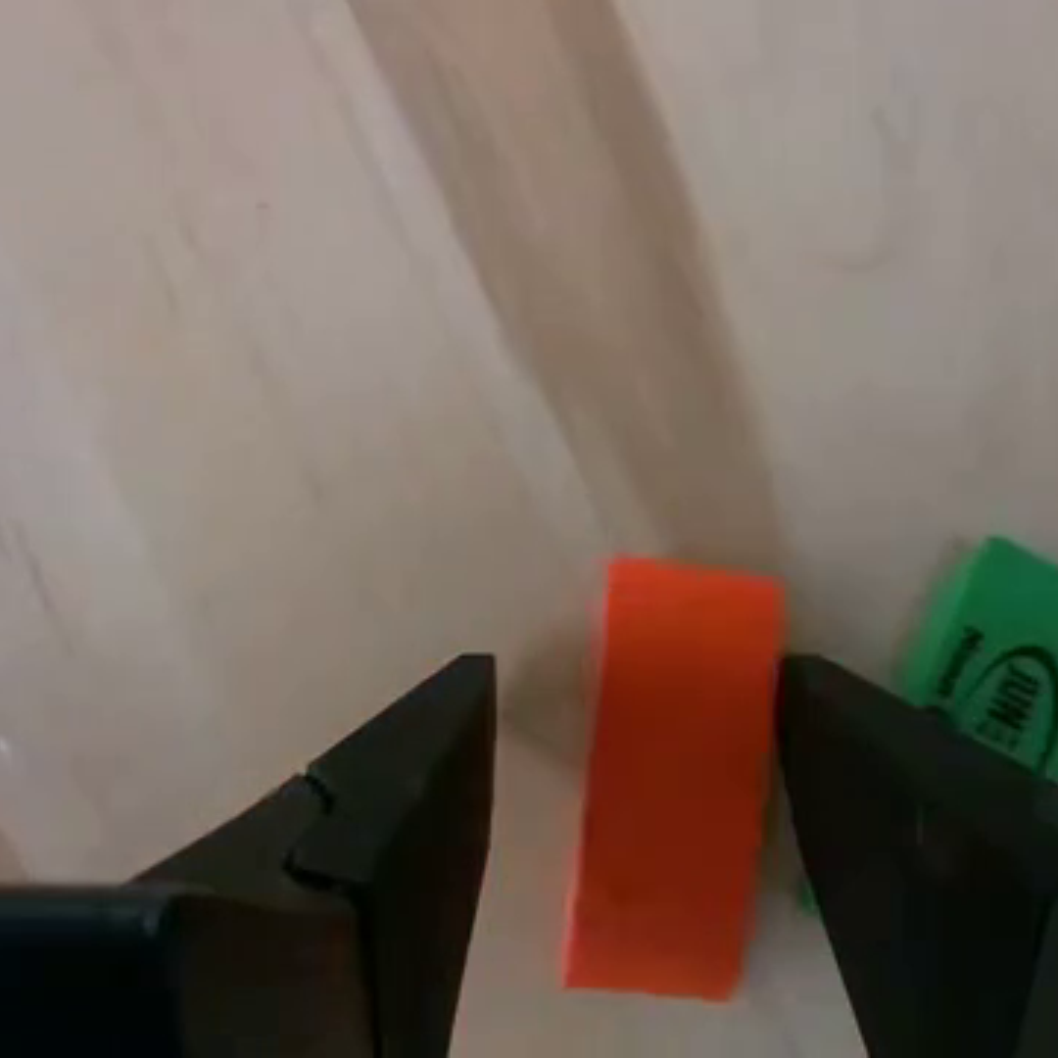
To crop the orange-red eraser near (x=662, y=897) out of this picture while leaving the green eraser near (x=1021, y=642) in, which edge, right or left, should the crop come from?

left

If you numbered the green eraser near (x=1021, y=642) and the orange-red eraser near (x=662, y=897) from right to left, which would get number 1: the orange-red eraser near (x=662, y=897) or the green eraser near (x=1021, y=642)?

the green eraser

